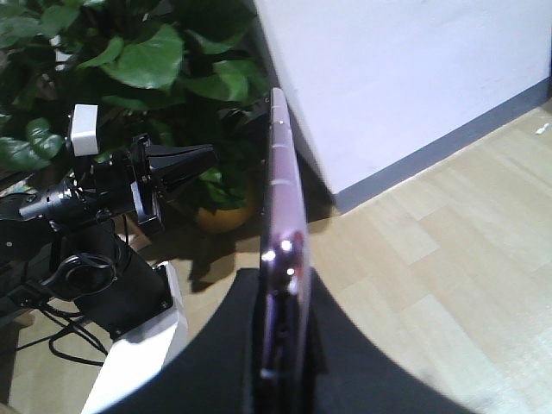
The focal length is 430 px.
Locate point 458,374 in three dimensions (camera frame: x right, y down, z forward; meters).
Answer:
(0.462, 0.460, 1.092)

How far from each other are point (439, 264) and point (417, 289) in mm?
111

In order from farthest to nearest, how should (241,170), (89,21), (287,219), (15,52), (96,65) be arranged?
(241,170) > (89,21) > (15,52) > (96,65) > (287,219)

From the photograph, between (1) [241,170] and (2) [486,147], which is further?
(2) [486,147]

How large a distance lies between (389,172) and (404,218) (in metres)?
0.182

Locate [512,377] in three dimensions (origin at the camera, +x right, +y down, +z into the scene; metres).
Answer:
(0.576, 0.447, 1.046)

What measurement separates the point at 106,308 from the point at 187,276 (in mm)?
1192

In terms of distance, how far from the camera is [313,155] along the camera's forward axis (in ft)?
4.797

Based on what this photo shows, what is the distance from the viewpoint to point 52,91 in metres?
1.160

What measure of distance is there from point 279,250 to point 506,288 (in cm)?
130.9

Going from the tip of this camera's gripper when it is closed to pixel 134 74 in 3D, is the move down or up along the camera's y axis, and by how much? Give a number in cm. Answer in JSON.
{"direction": "up", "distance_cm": 29.6}

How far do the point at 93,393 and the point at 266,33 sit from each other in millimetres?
950

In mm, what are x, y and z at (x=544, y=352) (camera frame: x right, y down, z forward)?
(662, 391, 1059)

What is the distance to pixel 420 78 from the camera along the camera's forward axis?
1360mm

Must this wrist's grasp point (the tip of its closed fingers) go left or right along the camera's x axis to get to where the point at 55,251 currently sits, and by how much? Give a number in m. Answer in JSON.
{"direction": "left", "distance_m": 0.235}

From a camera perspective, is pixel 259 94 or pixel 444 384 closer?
pixel 444 384

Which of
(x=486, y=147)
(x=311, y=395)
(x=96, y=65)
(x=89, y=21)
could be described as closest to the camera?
(x=311, y=395)

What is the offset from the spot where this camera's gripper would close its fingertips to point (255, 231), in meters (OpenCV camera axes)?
(-0.083, 0.120, 1.572)

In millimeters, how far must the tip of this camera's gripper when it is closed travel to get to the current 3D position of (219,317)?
36

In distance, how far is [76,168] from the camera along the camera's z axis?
427 millimetres

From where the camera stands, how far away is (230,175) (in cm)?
138.8

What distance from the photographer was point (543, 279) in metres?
1.184

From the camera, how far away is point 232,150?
1419 mm

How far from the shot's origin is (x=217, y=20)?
1.188 meters

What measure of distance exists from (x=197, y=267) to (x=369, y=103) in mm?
903

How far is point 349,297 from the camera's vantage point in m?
1.351
